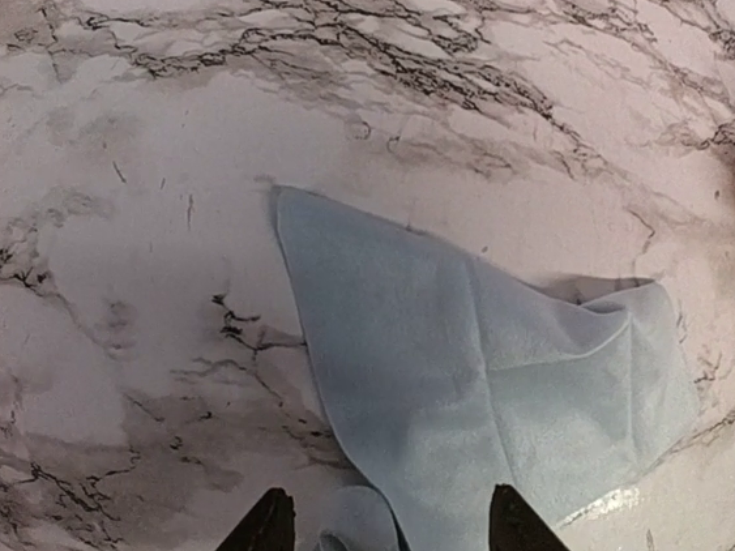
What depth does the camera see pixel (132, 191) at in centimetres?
13 centimeters
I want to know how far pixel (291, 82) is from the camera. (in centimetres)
14 centimeters
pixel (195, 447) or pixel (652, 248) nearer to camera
pixel (195, 447)
